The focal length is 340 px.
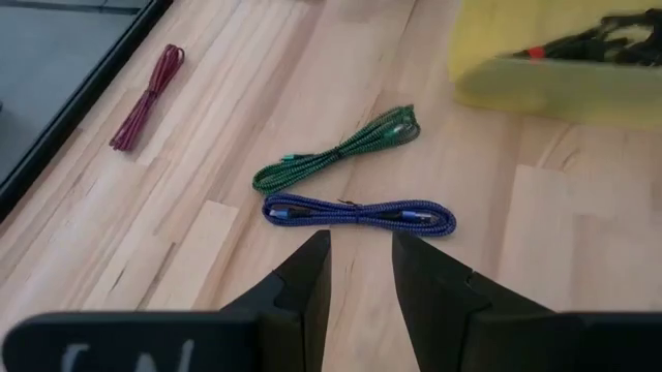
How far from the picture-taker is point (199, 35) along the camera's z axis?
0.478m

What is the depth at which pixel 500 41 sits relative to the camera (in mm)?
345

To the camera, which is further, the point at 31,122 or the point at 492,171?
the point at 31,122

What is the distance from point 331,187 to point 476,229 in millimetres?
130

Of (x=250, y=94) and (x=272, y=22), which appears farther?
(x=272, y=22)

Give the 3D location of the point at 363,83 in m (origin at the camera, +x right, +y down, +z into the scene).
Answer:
(0.032, -0.116, 0.366)

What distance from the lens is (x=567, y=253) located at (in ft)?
0.804

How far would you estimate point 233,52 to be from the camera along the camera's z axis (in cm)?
44.3

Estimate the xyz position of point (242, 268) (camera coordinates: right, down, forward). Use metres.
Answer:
(-0.082, 0.071, 0.299)

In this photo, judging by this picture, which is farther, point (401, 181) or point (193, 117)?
point (193, 117)

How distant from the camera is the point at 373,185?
1.005ft

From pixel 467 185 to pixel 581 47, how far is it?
0.505ft

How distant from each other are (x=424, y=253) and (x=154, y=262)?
1.028 ft

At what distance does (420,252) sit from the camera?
0.086 metres

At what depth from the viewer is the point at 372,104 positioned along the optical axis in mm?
349

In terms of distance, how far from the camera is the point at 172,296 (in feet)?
0.991

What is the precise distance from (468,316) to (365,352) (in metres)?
0.213

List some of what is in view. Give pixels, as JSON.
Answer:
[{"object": "blue cable", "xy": [357, 216]}, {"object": "green cable", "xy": [336, 155]}]
